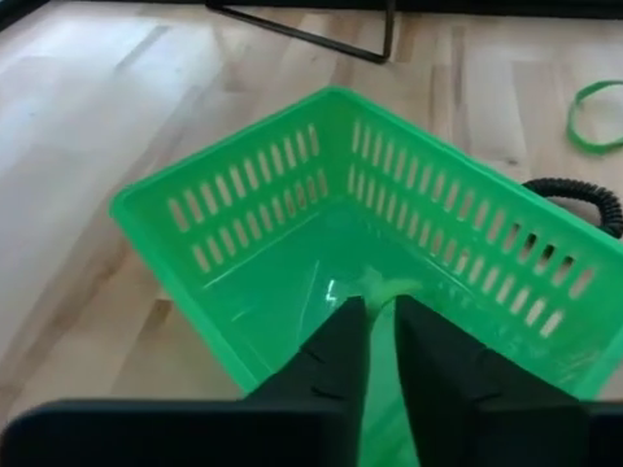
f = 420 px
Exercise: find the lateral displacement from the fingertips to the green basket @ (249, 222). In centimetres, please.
5.2 cm left
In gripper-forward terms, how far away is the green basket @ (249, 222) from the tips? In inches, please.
about 3.3 in
